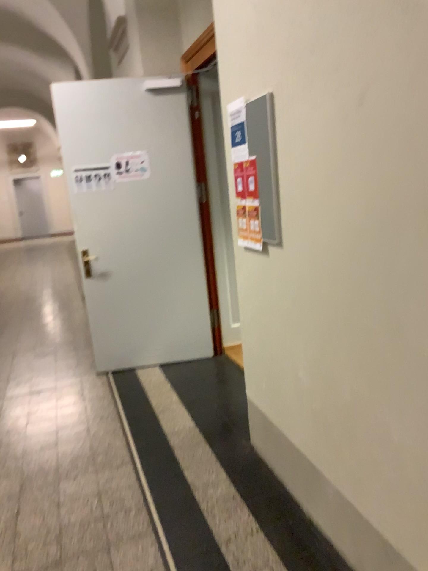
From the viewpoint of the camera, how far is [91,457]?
2742mm

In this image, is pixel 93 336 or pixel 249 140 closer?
pixel 249 140

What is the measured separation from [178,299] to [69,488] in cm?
191

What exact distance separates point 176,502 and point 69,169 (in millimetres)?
2618

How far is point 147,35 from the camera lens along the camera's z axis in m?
4.04

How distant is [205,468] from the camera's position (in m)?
2.54

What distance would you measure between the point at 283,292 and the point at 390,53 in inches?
43.1

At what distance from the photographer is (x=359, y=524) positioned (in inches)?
68.8

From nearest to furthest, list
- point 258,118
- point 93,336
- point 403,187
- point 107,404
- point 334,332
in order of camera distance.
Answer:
point 403,187 < point 334,332 < point 258,118 < point 107,404 < point 93,336

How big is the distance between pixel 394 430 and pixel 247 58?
1590 mm

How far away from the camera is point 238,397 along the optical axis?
10.8 ft

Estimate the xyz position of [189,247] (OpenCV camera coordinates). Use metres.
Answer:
(-0.20, -0.27, 4.02)

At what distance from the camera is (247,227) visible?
237cm

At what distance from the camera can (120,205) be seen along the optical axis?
3881 millimetres

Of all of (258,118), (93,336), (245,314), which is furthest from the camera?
(93,336)

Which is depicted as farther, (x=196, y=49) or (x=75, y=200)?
(x=75, y=200)

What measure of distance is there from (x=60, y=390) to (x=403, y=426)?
9.57 ft

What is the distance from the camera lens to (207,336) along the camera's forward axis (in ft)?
13.8

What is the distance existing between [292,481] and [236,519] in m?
0.34

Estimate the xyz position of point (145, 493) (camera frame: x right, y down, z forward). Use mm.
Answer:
(-339, 1062, 2375)

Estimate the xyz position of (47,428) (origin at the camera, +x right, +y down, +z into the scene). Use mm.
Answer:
(-1089, 976, 3129)

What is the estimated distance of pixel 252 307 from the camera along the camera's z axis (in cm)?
253

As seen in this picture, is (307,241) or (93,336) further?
(93,336)
